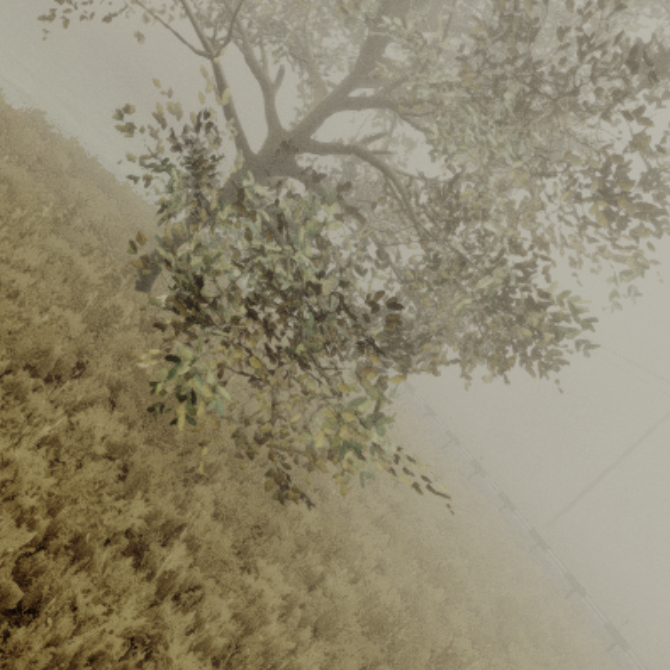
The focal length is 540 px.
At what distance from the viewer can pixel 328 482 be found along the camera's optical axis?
1056 cm

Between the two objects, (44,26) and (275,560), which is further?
(44,26)

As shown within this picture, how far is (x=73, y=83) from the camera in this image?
103ft

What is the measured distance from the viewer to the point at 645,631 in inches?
1266

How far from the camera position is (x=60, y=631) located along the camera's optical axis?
12.8ft

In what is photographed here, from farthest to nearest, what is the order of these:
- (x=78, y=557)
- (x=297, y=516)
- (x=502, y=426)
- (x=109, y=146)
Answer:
(x=502, y=426) → (x=109, y=146) → (x=297, y=516) → (x=78, y=557)

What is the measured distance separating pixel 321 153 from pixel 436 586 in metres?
8.50

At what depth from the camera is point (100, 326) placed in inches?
332

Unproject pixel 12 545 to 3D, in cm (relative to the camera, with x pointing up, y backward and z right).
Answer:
(-148, -400, -230)

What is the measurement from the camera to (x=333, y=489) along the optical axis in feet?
34.9

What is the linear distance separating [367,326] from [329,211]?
5.43 metres

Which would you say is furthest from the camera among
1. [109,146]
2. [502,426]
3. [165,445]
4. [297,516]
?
[502,426]

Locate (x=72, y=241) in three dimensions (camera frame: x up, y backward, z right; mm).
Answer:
(1762, -9943, -4858)

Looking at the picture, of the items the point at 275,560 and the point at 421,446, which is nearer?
the point at 275,560

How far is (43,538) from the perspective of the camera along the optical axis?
4700mm

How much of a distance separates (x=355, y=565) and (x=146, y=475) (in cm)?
374

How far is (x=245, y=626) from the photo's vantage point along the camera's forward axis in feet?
18.8

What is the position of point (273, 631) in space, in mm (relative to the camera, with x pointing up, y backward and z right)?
(-2949, -5696, -610)

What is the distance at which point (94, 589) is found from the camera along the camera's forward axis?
4.35m

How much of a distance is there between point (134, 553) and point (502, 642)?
8.41 m

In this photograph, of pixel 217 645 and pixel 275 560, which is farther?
pixel 275 560

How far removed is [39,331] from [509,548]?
17154 mm
